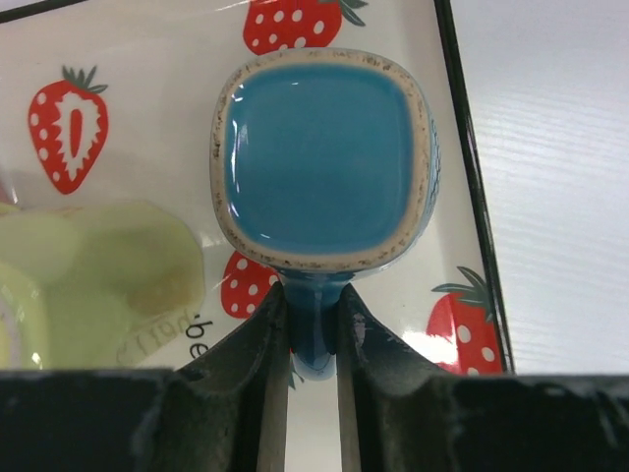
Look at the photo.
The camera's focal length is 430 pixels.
- The spot at pixel (x=423, y=278) is how far from the camera? Roughly is fine. Answer in a sentence.
- It's about 22 centimetres away.
- The spot at pixel (x=567, y=392) is how far from the camera? Roughly is fine. Answer in a sentence.
- It's about 3 centimetres away.
- The spot at pixel (x=390, y=168) is how far from the camera? Roughly is fine. Answer in a sentence.
- It's about 10 centimetres away.
- The spot at pixel (x=302, y=93) is how far from the camera? Roughly is fine. Answer in a sentence.
- It's about 10 centimetres away.
- The spot at pixel (x=447, y=280) is how far from the camera? Roughly is fine. Answer in a sentence.
- It's about 22 centimetres away.
- The spot at pixel (x=44, y=62) is how far from the camera? Roughly is fine. Answer in a sentence.
- It's about 23 centimetres away.
- need distance the spot at pixel (x=44, y=62) to the spot at pixel (x=127, y=22)
Roughly is fine. Answer in a sentence.
- I get 5 centimetres.
- How much is the distance from the spot at pixel (x=302, y=93) to the spot at pixel (x=423, y=278)? Roughly is fine. Tell me briefly.
- Estimated: 15 centimetres.
